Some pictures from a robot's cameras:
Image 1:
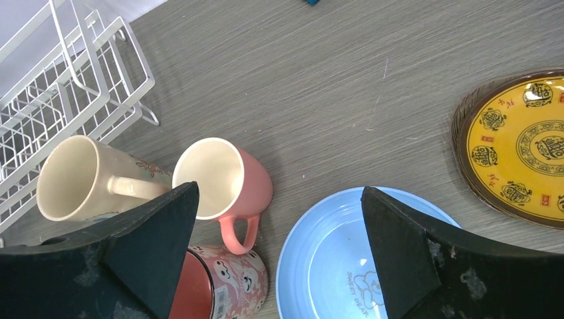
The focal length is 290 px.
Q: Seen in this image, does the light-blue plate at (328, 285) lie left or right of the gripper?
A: right
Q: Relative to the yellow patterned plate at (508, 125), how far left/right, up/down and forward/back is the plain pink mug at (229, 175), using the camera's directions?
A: 0.29 meters to the left / 0.05 meters down / 0.08 meters forward
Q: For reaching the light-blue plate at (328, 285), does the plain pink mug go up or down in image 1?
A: down
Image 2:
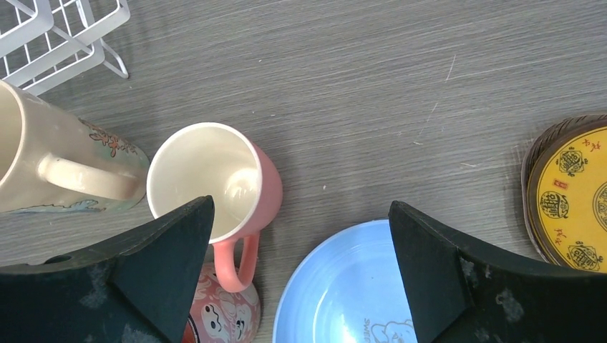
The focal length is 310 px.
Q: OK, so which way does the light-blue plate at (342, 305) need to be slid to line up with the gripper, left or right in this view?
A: left
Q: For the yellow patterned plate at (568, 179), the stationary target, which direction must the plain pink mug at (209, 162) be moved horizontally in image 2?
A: right
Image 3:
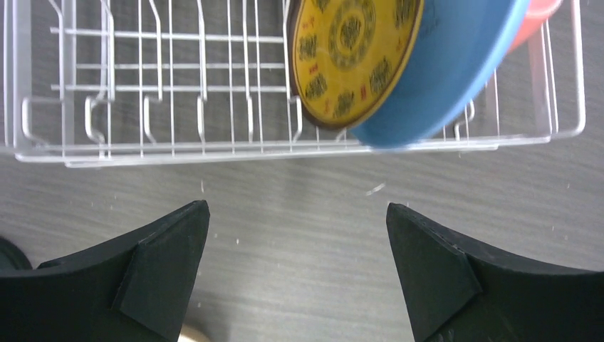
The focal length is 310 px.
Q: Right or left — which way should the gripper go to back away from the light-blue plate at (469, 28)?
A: left
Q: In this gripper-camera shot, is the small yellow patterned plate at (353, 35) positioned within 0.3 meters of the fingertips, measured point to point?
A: yep
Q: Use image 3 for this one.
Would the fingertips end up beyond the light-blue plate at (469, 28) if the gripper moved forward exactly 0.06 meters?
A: nope
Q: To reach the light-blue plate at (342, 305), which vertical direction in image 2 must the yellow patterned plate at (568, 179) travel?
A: down
